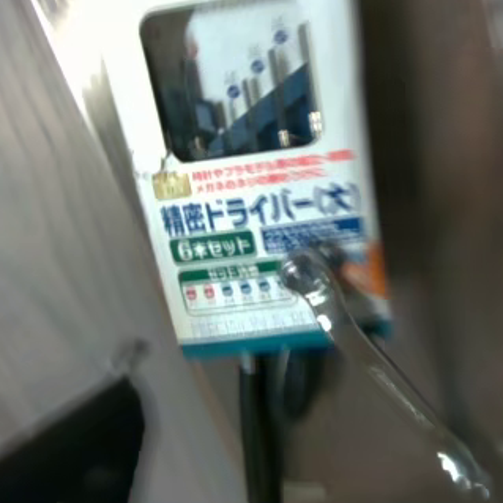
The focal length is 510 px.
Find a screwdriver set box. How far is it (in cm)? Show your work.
Location: (227, 27)
Edge pixels: (133, 159), (365, 133)
Size in the image = √((365 − 133)² + (159 − 133)²) = 233 px
Real size ≈ 7.1 cm
Depth = focal length × real size ÷ size in the image = 510 × 7.1 ÷ 233 = 15.5 cm
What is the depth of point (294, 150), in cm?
15.5
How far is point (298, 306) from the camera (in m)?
0.171
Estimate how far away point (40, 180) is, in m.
0.206
